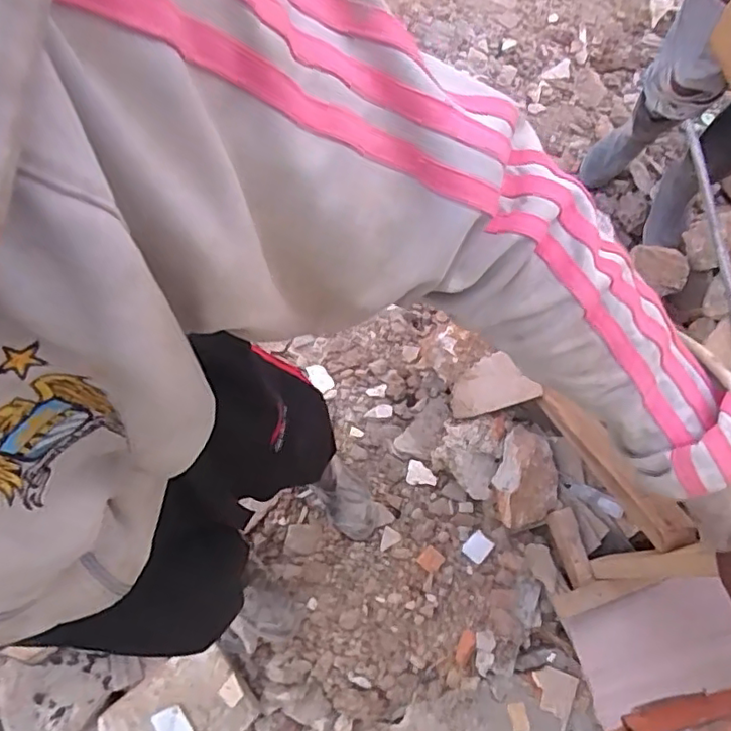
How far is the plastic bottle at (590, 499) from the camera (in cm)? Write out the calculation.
Opposite edges: (569, 483), (620, 519)
Actual size ≈ 14.0 cm
Size in pixels = √((620 − 569)² + (519 − 483)²) = 62 px
Focal length ≈ 590 px
Distance from the camera = focal length × actual size ÷ size in pixels = 590 × 14.0 ÷ 62 = 133.2 cm
